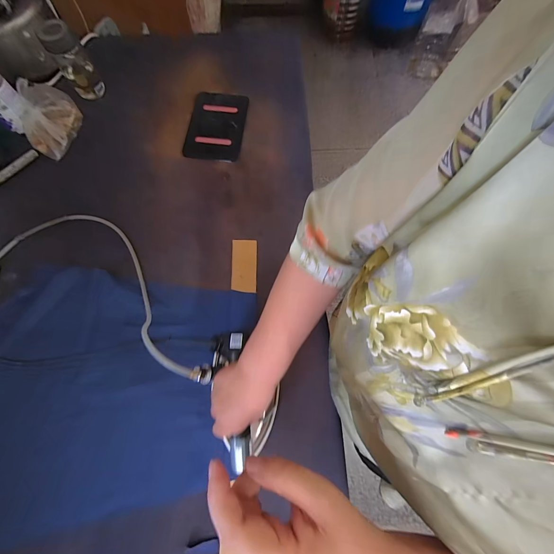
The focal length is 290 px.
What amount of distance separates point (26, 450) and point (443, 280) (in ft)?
2.340

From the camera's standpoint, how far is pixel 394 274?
0.229 metres

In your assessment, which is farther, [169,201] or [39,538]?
[169,201]

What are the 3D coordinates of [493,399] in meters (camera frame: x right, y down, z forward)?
(0.133, 0.075, 0.176)

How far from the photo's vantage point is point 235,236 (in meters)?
0.651

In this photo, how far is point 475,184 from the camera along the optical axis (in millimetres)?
182

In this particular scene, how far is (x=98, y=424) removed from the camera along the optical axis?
0.535 metres

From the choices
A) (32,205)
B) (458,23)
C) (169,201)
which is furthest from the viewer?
(458,23)

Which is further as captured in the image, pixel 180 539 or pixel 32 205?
pixel 32 205

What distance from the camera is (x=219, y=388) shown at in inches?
16.28

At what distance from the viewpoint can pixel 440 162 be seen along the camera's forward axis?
20.1cm

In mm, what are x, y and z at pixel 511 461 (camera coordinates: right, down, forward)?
(143, 113, 175)

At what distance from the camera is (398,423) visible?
237 mm

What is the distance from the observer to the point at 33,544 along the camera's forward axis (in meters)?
0.462

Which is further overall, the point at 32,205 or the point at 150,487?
the point at 32,205

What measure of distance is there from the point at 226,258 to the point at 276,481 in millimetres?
488

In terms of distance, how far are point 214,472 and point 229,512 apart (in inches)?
1.03

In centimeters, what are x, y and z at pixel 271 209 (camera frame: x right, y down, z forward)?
(-1.4, -16.0, 68.1)

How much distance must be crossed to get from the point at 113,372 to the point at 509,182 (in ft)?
2.113

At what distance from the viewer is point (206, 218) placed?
0.657 m

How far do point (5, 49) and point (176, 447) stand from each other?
3.323 feet

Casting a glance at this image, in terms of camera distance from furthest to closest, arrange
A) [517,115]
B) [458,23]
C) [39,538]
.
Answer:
[458,23] → [39,538] → [517,115]

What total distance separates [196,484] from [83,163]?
2.652 ft
